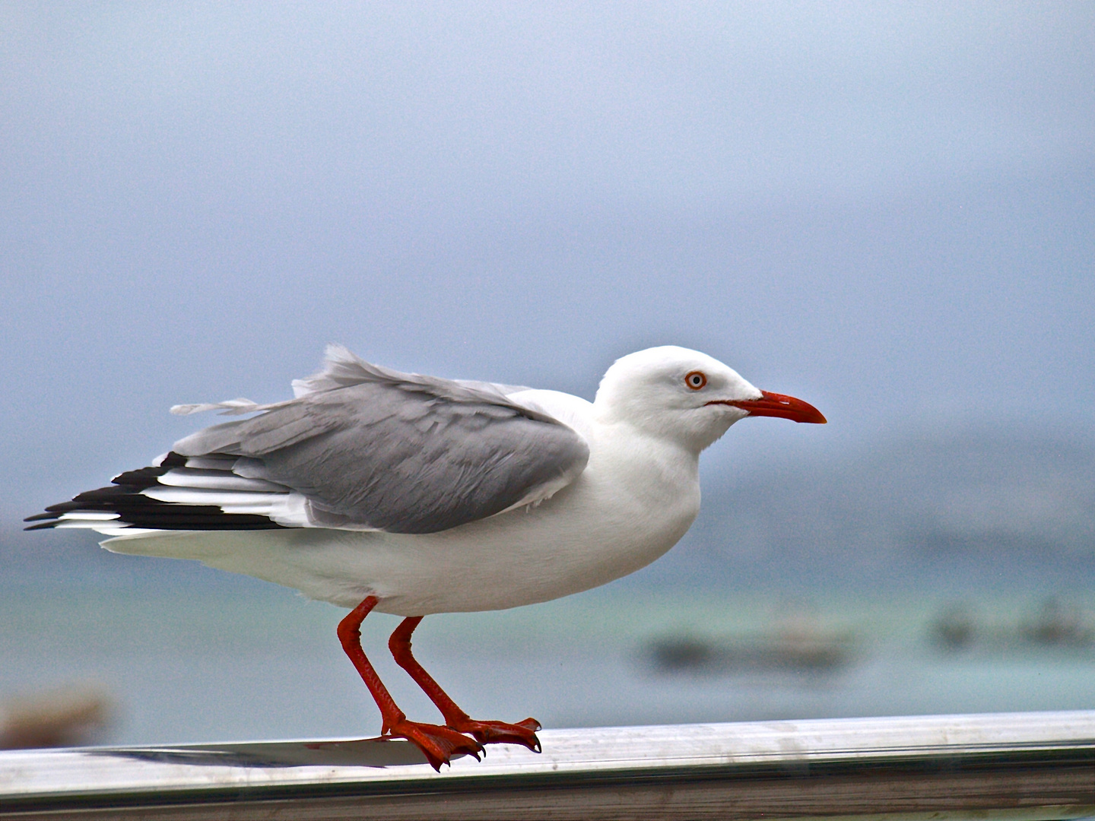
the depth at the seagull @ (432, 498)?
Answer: It's roughly 70.6cm from the lens.
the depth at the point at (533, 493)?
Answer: It's roughly 70.6cm from the lens.
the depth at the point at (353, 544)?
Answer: It's roughly 72.2cm from the lens.
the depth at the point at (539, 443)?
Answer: It's roughly 70.9cm from the lens.
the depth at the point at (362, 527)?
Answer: It's roughly 70.9cm from the lens.
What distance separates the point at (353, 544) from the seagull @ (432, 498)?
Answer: About 4.5cm, straight-line.
